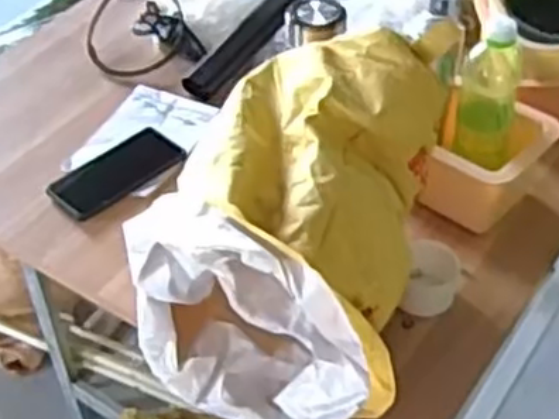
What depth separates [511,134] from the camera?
1.016 metres

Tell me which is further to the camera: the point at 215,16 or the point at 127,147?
the point at 215,16

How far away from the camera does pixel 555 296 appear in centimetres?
182.9

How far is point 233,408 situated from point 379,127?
0.292m

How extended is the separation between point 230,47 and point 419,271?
452 mm

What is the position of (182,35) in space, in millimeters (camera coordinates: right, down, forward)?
(-136, -245, 1284)

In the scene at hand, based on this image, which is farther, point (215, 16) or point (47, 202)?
point (215, 16)

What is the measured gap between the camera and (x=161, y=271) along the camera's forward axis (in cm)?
75.1

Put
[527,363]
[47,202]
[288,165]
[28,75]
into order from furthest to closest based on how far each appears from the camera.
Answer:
[527,363] → [28,75] → [47,202] → [288,165]

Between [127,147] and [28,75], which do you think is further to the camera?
[28,75]

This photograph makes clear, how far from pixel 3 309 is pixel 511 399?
0.949 m

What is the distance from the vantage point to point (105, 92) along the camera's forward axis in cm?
122.4

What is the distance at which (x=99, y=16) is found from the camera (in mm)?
1322

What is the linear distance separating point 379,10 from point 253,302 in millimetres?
555

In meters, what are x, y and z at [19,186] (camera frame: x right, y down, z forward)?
(-0.315, -0.027, 1.086)

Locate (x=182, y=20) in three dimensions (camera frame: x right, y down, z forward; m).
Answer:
(-0.137, -0.268, 1.289)

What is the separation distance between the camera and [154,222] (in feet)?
2.546

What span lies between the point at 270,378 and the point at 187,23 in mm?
619

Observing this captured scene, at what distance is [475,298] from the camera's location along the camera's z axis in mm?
962

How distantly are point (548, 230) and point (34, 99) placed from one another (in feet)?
2.230

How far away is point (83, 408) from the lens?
1709 millimetres

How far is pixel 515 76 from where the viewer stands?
1029 mm

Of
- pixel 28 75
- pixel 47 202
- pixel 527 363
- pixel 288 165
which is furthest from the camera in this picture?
pixel 527 363
